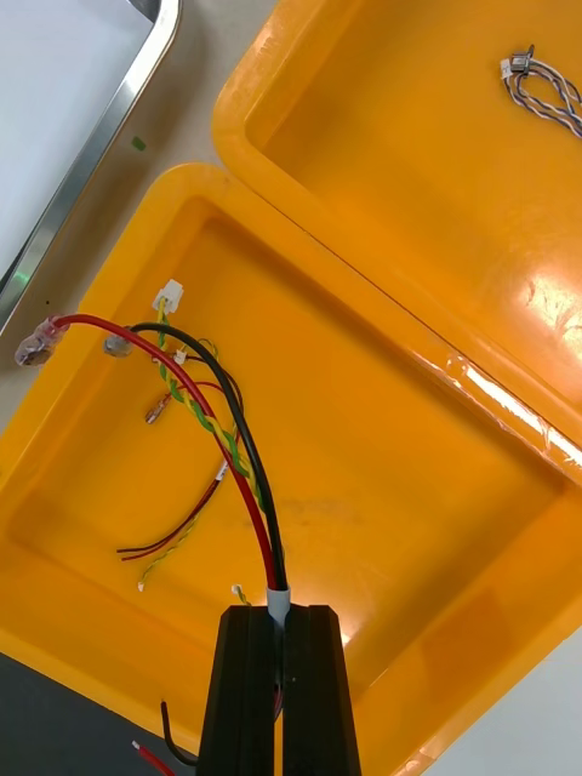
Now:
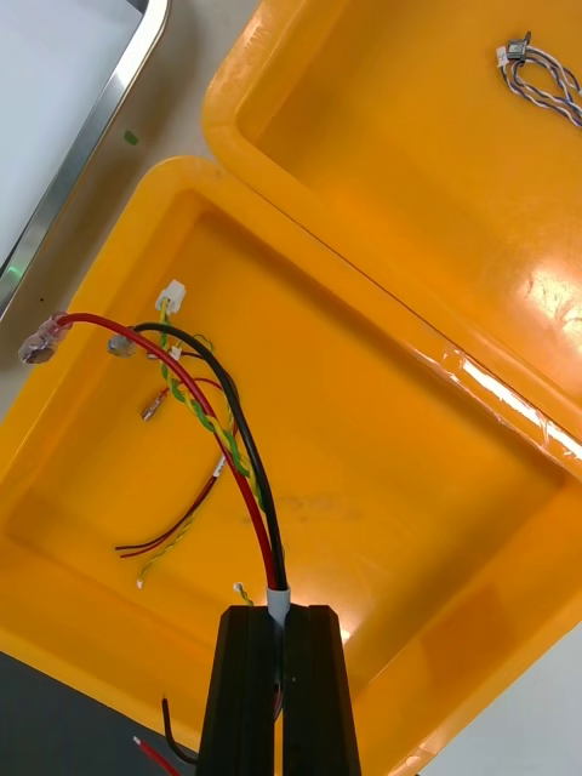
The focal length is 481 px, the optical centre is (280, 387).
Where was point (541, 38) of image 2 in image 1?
[544, 51]
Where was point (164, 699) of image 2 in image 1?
[163, 701]
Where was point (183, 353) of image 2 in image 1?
[187, 357]
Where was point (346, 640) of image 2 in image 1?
[346, 643]
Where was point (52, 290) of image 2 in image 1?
[58, 293]
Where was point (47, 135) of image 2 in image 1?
[56, 140]
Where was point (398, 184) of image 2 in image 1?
[402, 193]
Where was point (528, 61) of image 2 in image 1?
[531, 73]
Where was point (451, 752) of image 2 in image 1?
[450, 757]
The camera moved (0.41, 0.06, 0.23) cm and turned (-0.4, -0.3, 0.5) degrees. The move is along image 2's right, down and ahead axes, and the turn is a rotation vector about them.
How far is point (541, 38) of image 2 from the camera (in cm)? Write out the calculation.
In image 1: (544, 51)
Lens distortion: too large to triangulate
Estimated depth ≈ 25.4 cm
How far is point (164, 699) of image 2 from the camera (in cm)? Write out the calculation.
In image 1: (163, 701)
Lens distortion: small
Without the rotation = (163, 701) rotated by (0.4, 0.3, -0.5) degrees = (169, 697)
Disparity in x = 169 - 164 = 5 px, too small to triangulate
Estimated depth ≈ 30.9 cm
